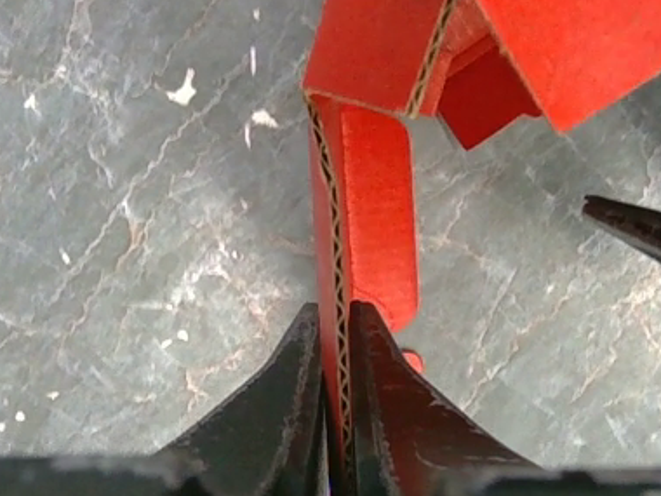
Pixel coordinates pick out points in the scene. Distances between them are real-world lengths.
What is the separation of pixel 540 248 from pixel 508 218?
0.044 feet

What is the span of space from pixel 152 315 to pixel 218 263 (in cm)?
2.7

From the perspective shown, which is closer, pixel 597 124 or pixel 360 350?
pixel 360 350

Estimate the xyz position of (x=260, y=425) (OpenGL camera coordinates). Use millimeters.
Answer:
(-8, -20, -88)

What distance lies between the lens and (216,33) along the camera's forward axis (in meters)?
0.219

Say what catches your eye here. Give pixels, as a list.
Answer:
- paper box (366, 213)

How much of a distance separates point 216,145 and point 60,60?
5.2cm

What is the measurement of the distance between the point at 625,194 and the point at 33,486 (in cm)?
21.9

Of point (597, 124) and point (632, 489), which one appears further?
point (597, 124)

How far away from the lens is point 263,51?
8.66 inches

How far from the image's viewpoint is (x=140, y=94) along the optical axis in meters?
0.224

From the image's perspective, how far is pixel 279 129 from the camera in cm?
22.4

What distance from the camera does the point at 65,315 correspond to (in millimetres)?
239

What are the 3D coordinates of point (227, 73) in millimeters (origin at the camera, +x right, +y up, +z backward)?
(-30, 52, -222)

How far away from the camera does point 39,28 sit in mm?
221

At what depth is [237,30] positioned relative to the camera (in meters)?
0.219

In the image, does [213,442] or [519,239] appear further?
[519,239]

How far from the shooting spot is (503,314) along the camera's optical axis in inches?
9.21
